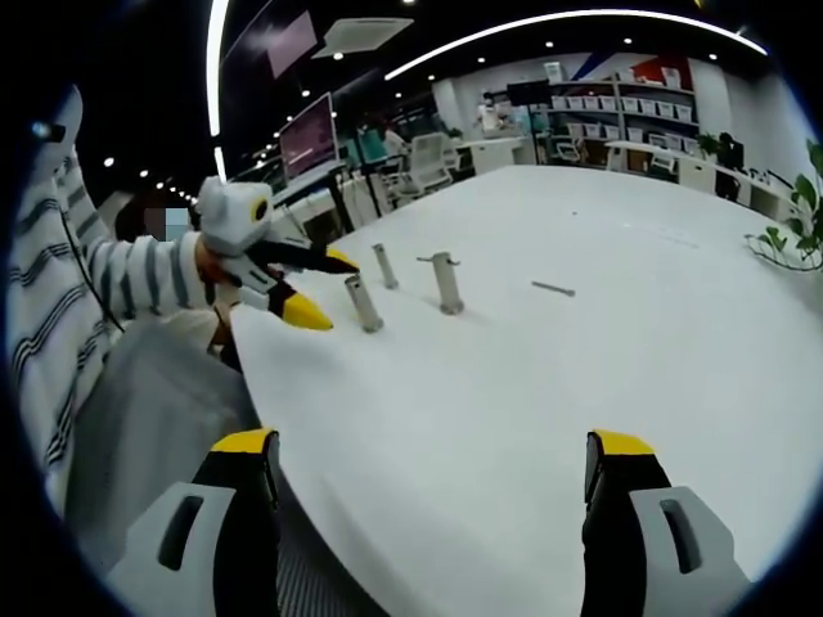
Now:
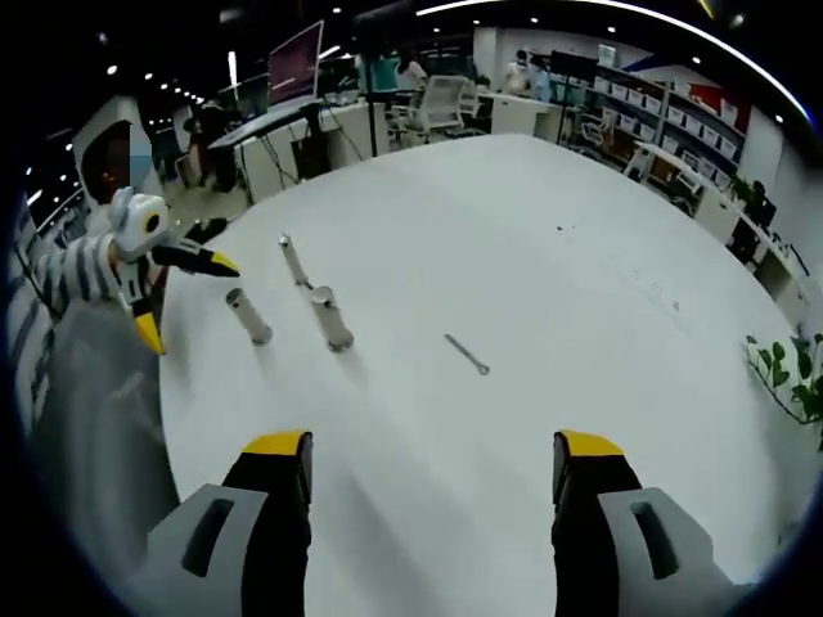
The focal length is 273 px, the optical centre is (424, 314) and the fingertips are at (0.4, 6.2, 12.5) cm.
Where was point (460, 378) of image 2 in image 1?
[557, 302]
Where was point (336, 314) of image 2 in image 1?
[452, 273]
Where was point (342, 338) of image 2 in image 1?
[456, 301]
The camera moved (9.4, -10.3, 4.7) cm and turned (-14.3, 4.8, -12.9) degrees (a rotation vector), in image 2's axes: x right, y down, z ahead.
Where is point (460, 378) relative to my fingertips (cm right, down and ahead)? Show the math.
Match in image 1: (557, 302)
Lens distortion: small
Without the rotation = (557, 302) rotated by (14.3, -4.8, 12.9) degrees = (540, 262)
Shift in y = 262 - 378 = -116 px
Pixels from centre = 262 - 314 = -52 px
Depth = (focal length * move down - pixels from centre * move ahead) / shift = (273 * (-10.3) - (-52) * 4.7) / (-116) = (-2811.9 - (-244.4)) / (-116) = -2567.5 / (-116) = 22.1 cm
Right of the camera ~ 3.0 cm
Down from the camera ~ 5.4 cm
Offset = (right, down, depth) - fingertips = (3.0, 5.4, 22.1) - (0.4, 6.2, 12.5) = (2.6, -0.8, 9.6) cm
Between the fingers? no
